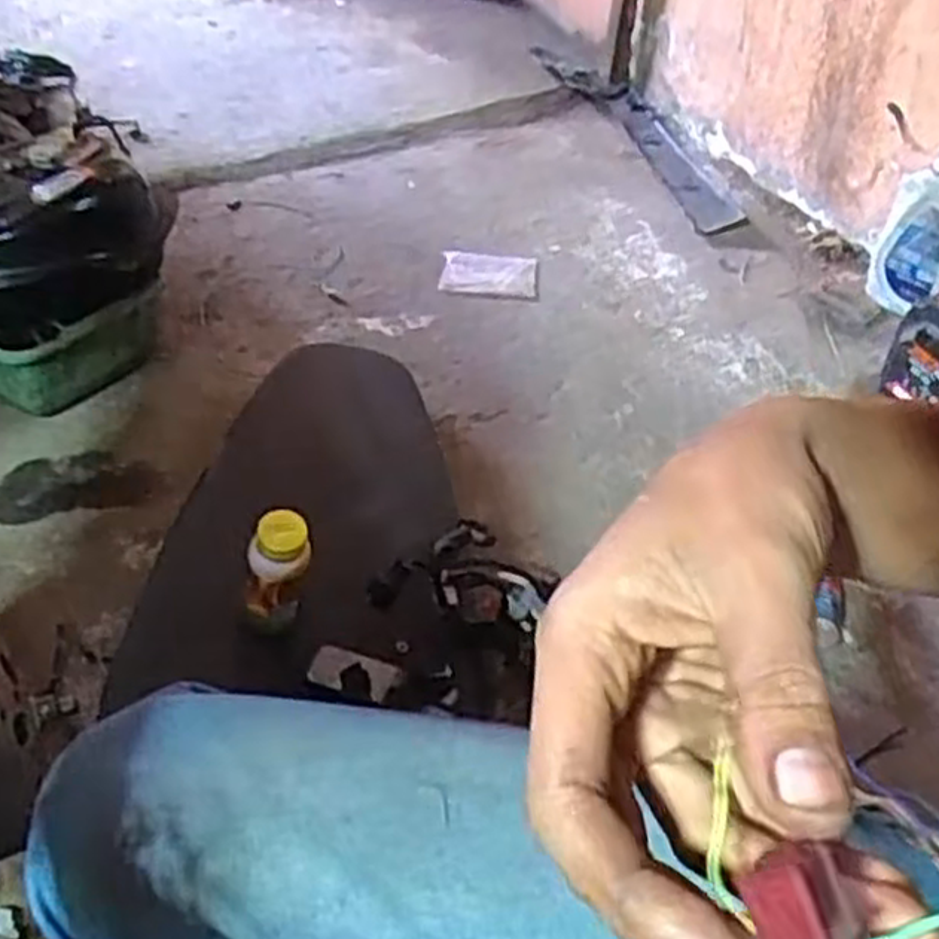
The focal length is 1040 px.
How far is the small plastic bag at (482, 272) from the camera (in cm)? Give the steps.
Edge pixels: (440, 272), (538, 281)
True size ≈ 14.3 cm
Size in pixels = √((538 - 440)² + (281 - 272)²) = 98 px
Distance = focal length · true size / size in pixels = 1040 · 14.3 / 98 = 151.8 cm
